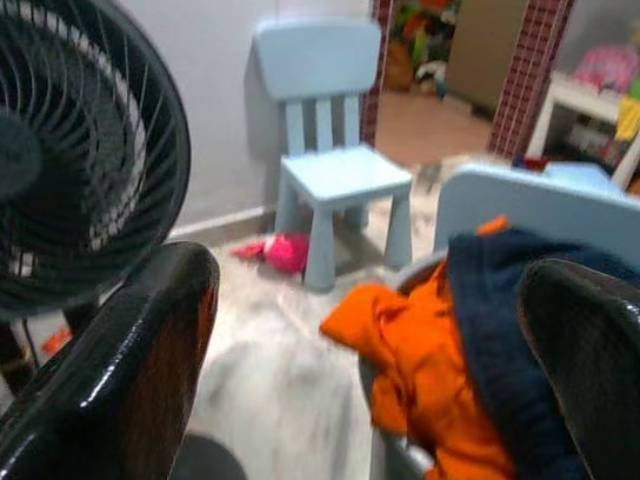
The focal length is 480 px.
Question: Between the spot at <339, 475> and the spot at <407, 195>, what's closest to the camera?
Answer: spot at <339, 475>

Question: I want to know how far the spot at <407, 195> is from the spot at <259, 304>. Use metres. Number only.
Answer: 0.51

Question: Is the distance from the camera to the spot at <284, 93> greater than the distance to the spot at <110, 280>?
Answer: yes

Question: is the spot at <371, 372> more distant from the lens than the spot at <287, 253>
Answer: no

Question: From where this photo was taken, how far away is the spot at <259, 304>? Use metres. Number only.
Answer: 1.29

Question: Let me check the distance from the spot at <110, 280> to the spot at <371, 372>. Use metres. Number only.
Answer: 0.23

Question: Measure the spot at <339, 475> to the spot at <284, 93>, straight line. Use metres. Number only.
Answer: 0.96

